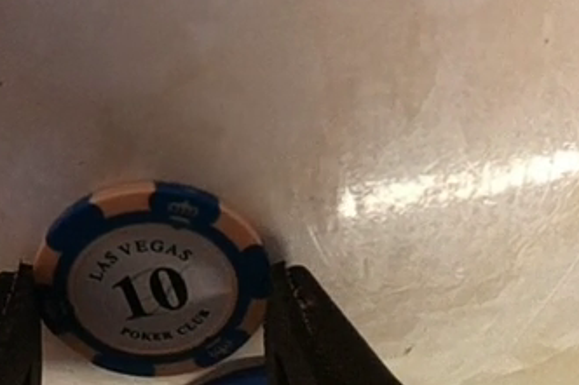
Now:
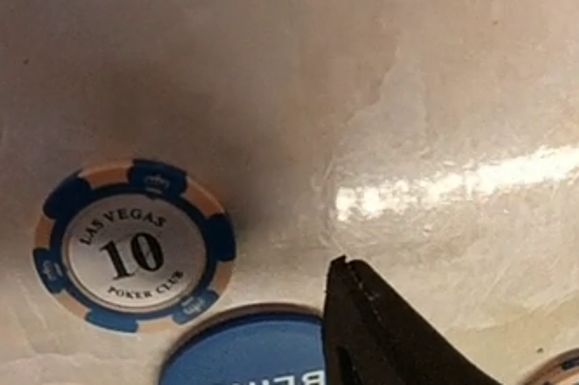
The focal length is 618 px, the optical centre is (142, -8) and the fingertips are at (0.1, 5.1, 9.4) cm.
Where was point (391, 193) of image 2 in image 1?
[424, 232]
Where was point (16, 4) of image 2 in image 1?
out of view
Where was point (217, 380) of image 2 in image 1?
out of view
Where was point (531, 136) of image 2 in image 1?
[575, 166]
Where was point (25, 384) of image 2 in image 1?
out of view
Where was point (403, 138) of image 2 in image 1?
[440, 172]
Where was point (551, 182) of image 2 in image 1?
out of view
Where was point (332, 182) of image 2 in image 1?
[359, 220]
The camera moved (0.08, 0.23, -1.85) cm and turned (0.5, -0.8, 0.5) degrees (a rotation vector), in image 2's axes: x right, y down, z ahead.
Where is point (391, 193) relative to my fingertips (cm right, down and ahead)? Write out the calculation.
In image 1: (424, 232)
Lens distortion: too large to triangulate
Estimated depth ≈ 11.0 cm
Right of the camera ≈ 4.9 cm
Down from the camera ≈ 3.9 cm
Offset = (right, down, depth) - fingertips = (4.9, 3.9, 11.0) - (0.1, 5.1, 9.4) = (4.8, -1.2, 1.6) cm
Would closing now pinch that exact spot? no
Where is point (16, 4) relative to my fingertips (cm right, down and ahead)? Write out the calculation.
In image 1: out of view, so can't triangulate
Estimated depth ≈ 11.0 cm
Right of the camera = (x - centre x) × depth / focal length = (16 - 142) × 11.0 / 618 = -2.2 cm
Down from the camera = (y - centre y) × depth / focal length = (4 - (-8)) × 11.0 / 618 = 0.2 cm
Offset = (right, down, depth) - fingertips = (-2.2, 0.2, 11.0) - (0.1, 5.1, 9.4) = (-2.3, -4.9, 1.6) cm
Would closing now pinch that exact spot? no
